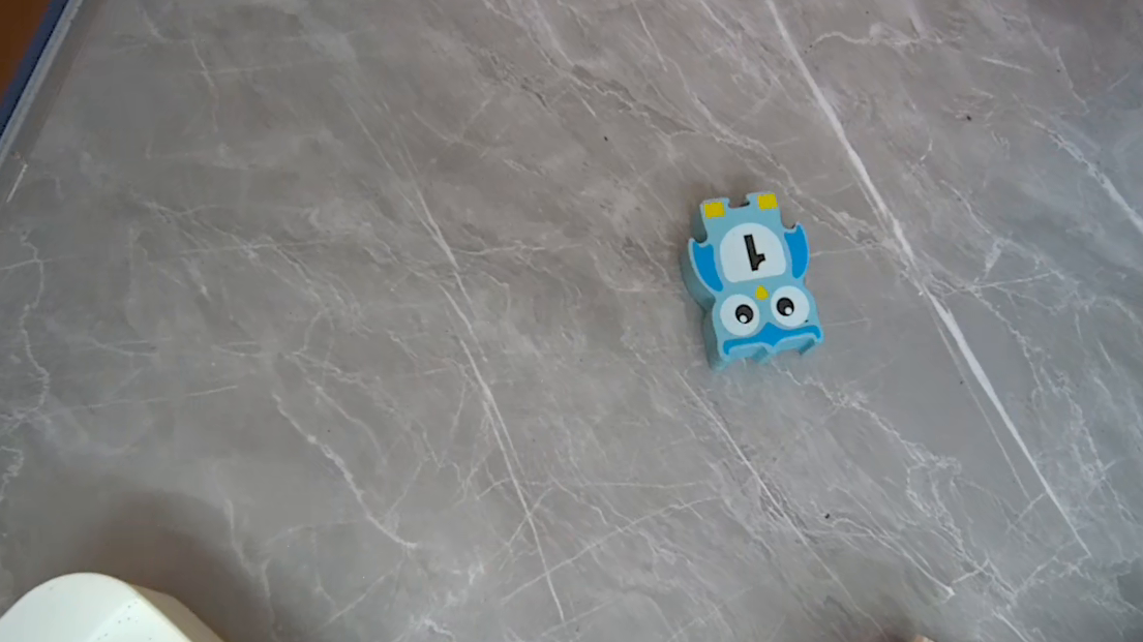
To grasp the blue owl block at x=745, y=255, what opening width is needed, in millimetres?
Around 54 millimetres
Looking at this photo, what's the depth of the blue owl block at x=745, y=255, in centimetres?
Around 30.5 centimetres
